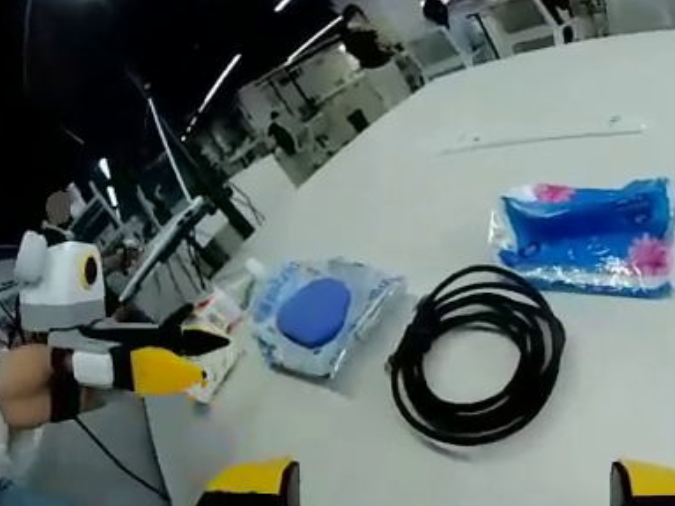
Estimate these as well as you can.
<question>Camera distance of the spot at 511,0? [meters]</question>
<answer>about 1.957 m</answer>
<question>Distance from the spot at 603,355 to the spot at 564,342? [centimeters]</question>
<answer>about 2.4 cm</answer>
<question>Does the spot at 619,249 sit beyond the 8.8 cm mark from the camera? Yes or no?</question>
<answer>yes</answer>
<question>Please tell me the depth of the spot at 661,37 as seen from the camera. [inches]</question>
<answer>about 18.3 in</answer>
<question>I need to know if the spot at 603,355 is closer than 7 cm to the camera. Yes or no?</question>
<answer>no</answer>
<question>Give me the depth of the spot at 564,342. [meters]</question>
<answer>about 0.173 m</answer>
